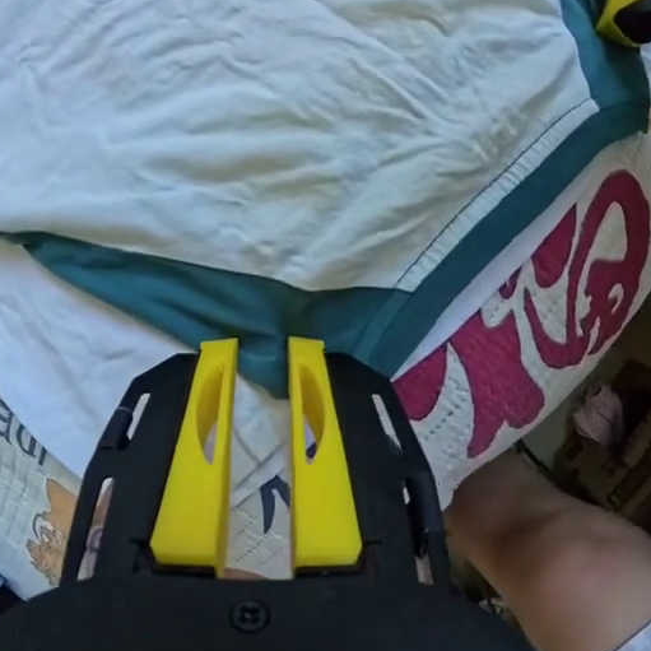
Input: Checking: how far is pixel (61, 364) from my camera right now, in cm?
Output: 15.8 centimetres.
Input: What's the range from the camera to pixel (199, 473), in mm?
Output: 71 millimetres.
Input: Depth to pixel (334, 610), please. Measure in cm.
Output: 4.6 centimetres.
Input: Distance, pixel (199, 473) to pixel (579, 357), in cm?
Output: 20.7 centimetres.
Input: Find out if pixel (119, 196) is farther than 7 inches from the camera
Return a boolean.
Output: False
